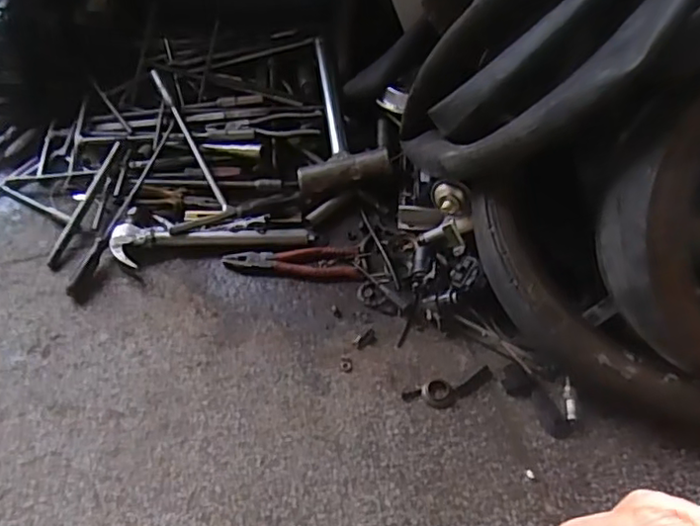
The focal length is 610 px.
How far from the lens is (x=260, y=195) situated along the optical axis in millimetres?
961

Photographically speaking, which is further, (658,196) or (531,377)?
(531,377)

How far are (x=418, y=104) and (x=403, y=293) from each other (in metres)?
0.27

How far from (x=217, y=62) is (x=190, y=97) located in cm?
10.7

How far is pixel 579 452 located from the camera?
73.1cm

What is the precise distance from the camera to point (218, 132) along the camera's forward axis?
1029 millimetres

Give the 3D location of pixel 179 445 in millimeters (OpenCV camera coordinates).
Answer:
(-204, 218, 731)

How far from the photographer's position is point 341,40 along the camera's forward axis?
43.00 inches

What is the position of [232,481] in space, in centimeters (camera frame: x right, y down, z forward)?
(-13.5, 25.1, 70.3)

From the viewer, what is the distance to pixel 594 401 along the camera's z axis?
0.77 meters

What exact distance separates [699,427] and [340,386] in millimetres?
436

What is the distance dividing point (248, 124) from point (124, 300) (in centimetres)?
37.2

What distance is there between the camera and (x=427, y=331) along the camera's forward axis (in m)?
0.83

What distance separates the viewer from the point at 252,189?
3.179 feet

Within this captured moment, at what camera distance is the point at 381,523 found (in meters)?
0.67

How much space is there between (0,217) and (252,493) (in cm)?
61.8

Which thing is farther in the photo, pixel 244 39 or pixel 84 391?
pixel 244 39

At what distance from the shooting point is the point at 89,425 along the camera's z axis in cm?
74.4

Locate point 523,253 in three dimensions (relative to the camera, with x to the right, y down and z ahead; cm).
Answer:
(21.1, -1.1, 74.5)

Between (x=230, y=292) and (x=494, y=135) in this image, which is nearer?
(x=494, y=135)

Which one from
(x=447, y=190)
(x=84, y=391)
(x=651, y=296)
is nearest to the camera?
(x=651, y=296)

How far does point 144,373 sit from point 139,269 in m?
0.17

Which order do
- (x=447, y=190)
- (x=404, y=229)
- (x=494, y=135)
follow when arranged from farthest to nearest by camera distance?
(x=404, y=229) > (x=447, y=190) > (x=494, y=135)
